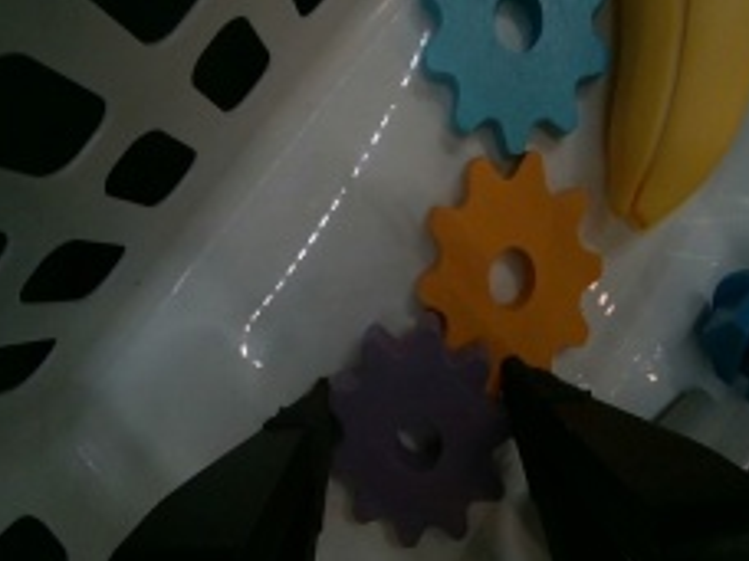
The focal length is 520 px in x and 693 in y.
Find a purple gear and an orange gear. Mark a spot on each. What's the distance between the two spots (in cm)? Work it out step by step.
Purple gear: pixel (412, 388), depth ≈ 13.7 cm
Orange gear: pixel (500, 214), depth ≈ 14.5 cm
Difference in the image plane ≈ 4.4 cm
Depth difference = 14.5 - 13.7 = 0.8 cm
Straight-line distance = √(difference in the image plane² + depth difference²) = √(4.4² + 0.8²) = 4.5 cm
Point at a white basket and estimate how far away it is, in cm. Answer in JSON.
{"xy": [294, 221], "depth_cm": 15.0}
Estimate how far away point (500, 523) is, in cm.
16.6
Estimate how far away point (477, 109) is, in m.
0.143
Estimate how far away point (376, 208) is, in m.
0.150
